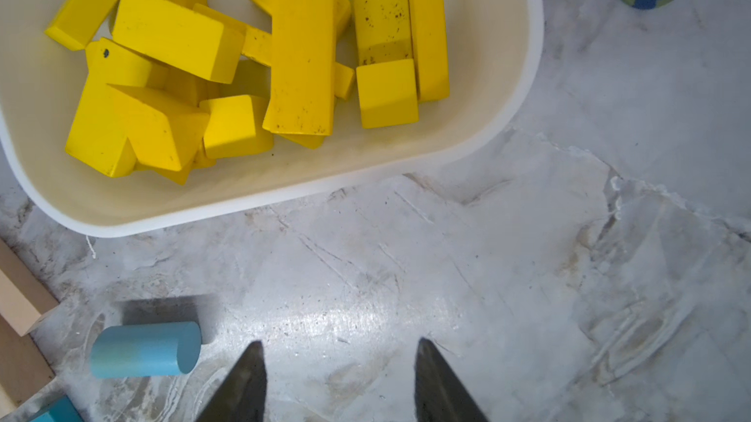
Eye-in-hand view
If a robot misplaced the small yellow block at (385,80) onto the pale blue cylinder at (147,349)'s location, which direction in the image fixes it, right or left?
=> Right
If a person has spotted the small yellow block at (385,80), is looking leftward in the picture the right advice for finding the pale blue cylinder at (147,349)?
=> Yes
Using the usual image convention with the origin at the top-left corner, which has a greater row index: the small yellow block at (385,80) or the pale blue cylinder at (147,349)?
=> The pale blue cylinder
